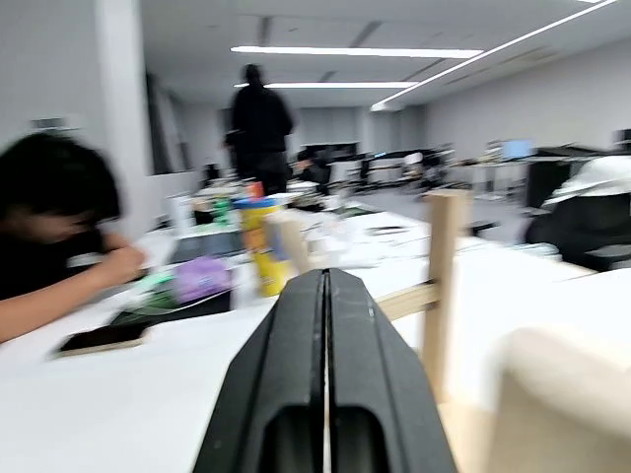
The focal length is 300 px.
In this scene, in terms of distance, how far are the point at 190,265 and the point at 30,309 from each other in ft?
0.961

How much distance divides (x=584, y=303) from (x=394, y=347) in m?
0.667

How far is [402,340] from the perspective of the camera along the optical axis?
0.210ft

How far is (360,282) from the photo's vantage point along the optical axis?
8.2 centimetres

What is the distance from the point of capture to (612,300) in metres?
0.540

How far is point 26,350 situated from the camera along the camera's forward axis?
514 mm

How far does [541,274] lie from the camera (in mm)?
677

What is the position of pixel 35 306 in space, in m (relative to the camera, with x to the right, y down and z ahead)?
(-0.552, 0.095, 0.572)

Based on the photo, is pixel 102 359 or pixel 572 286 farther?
pixel 572 286

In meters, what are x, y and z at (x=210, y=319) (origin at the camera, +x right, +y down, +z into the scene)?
(-0.217, 0.122, 0.582)

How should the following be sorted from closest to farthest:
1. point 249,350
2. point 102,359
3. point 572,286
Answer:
point 249,350, point 102,359, point 572,286

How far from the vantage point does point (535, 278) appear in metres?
0.656

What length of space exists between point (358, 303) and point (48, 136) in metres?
0.861

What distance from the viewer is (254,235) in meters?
0.623

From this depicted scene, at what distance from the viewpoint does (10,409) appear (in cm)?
37.7

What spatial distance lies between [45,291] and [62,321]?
0.231ft

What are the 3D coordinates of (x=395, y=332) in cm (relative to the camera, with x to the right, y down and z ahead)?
(1.6, 1.7, 6.5)

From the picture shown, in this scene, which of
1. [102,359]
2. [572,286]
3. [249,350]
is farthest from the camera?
[572,286]

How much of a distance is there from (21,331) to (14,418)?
26.8cm

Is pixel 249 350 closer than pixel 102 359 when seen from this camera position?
Yes

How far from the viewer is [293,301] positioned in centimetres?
7.5

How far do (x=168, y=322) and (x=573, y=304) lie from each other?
754 mm
